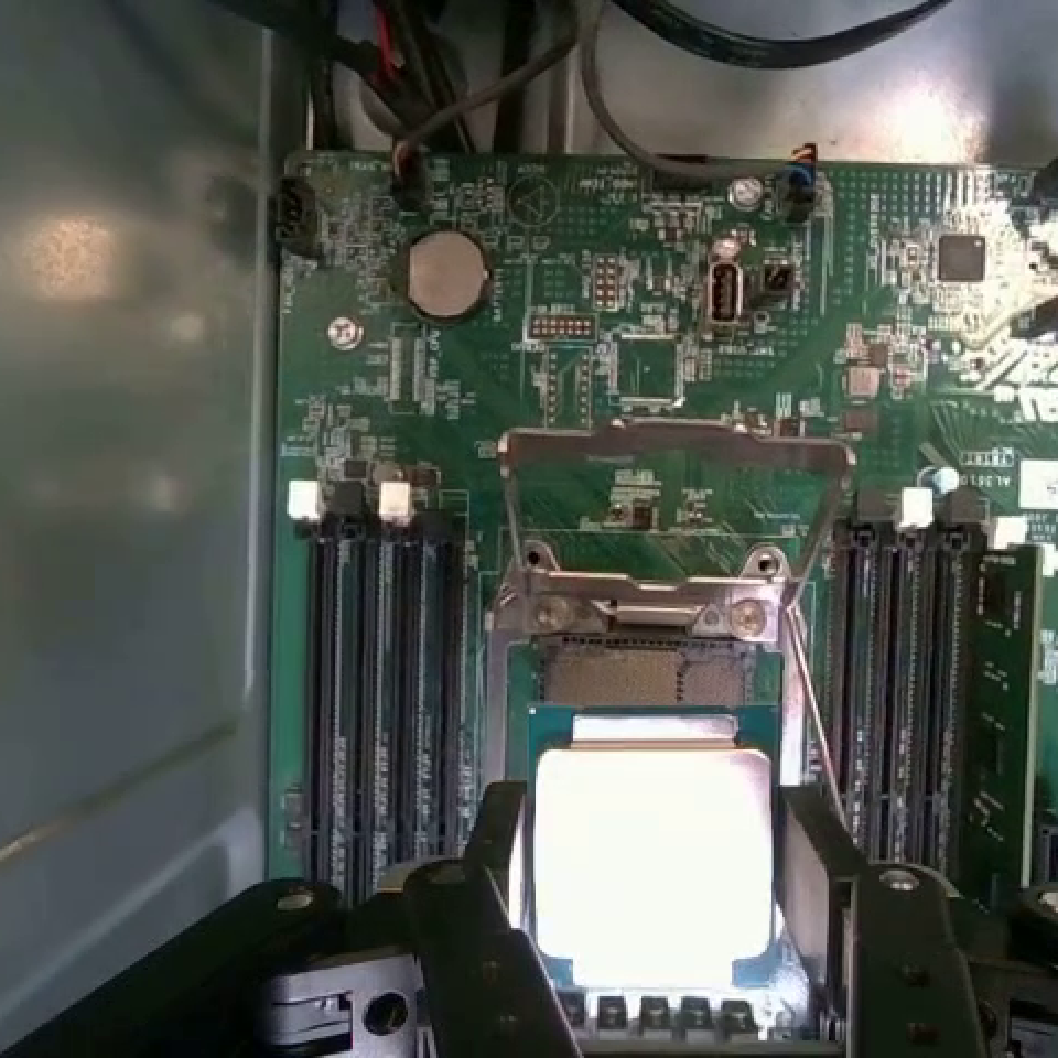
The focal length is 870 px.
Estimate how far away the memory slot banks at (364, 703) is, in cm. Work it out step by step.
True size ≈ 3.6 cm
Edge pixels: (309, 703), (461, 705)
Size in pixels = sqrt((461 - 309)^2 + (705 - 703)^2) = 152 px
Depth = focal length * true size / size in pixels = 870 * 3.6 / 152 = 20.6 cm
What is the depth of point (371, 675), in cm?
20.8
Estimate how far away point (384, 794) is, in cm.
21.0
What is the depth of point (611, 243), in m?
0.207
